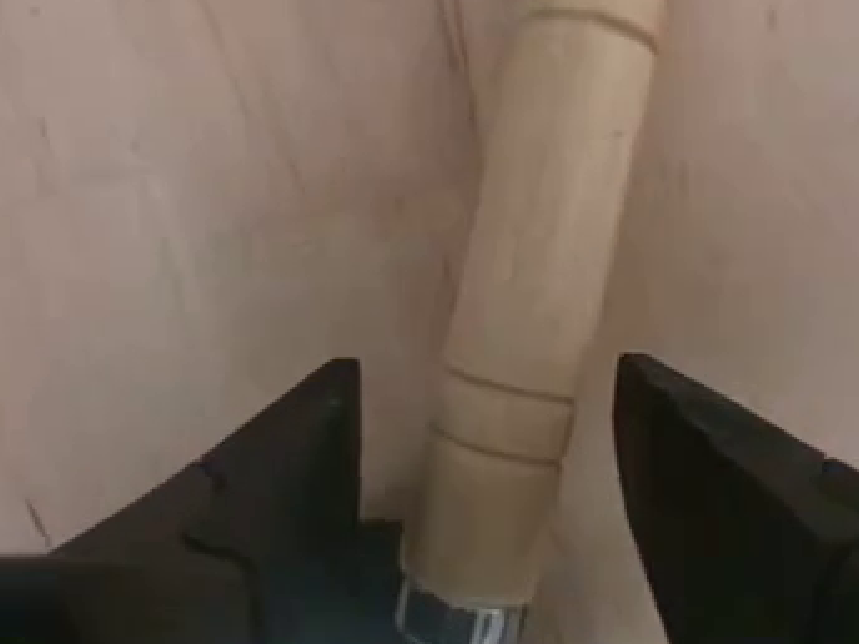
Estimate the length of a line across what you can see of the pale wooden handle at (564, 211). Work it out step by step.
Real size ≈ 1.7 cm
Edge pixels: (481, 193), (615, 222)
Size in the image = √((615 − 481)² + (222 − 193)²) = 137 px
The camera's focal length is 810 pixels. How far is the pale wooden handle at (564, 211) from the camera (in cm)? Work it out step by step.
Depth = focal length × real size / size in the image = 810 × 1.7 / 137 = 10.1 cm
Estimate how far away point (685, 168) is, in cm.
11.3
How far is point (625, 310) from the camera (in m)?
0.118
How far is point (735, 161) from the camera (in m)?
0.112
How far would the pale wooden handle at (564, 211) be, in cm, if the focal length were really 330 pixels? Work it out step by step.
Depth = focal length × real size / size in the image = 330 × 1.7 / 137 = 4.1 cm
